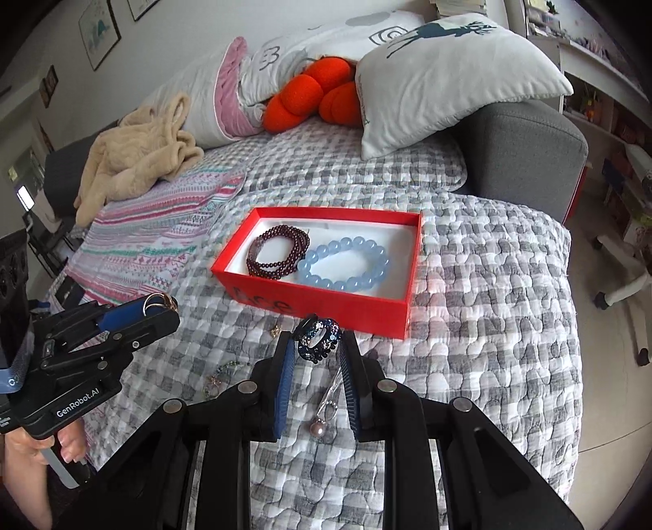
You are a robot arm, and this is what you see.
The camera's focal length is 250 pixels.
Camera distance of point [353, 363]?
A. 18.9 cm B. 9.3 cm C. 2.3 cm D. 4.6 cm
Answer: B
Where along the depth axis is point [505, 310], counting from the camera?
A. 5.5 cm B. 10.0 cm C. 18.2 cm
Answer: C
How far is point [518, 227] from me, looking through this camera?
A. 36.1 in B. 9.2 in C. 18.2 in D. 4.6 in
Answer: B
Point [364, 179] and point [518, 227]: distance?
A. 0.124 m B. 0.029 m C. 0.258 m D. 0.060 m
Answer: C
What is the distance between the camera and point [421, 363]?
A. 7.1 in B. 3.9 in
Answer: A
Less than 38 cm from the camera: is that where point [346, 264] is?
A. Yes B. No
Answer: A
